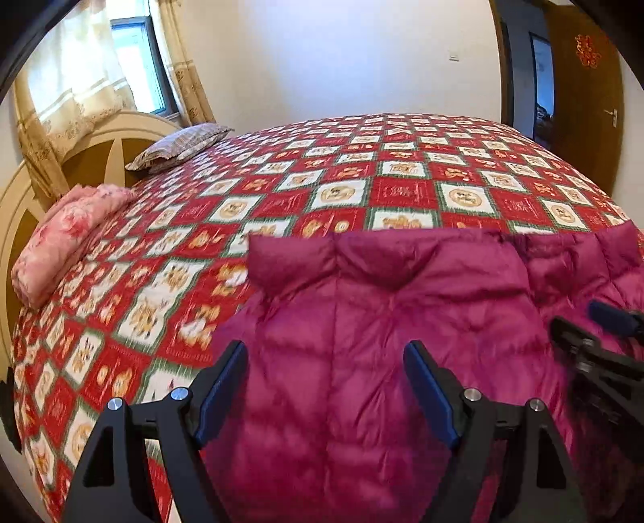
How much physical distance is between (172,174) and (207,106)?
3.371 ft

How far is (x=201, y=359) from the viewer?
7.71 inches

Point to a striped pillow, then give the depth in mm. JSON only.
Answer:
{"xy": [181, 145], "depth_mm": 987}

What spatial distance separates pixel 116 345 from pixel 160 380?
10.2cm

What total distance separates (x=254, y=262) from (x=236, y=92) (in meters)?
2.291

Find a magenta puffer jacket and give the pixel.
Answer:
(382, 322)

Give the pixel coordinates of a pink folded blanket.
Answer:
(65, 237)

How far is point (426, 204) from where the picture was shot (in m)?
0.306

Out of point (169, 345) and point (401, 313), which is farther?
point (169, 345)

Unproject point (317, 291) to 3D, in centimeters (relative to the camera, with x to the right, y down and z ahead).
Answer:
(-0.5, 1.0, 17.1)

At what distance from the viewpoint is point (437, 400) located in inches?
2.71

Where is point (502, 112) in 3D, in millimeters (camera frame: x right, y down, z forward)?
(1572, -1450, 1379)

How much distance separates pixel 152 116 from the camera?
3.367ft

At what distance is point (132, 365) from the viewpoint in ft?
0.629

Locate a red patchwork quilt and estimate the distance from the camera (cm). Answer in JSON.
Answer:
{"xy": [403, 189], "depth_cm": 34.2}

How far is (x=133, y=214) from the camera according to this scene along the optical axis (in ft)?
1.895

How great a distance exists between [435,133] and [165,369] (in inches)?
33.63

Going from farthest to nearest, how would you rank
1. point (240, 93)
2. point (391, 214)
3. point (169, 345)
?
point (240, 93), point (391, 214), point (169, 345)

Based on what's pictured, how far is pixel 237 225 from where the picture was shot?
0.367 m

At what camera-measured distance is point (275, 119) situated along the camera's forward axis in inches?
71.79

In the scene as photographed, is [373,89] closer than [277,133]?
No
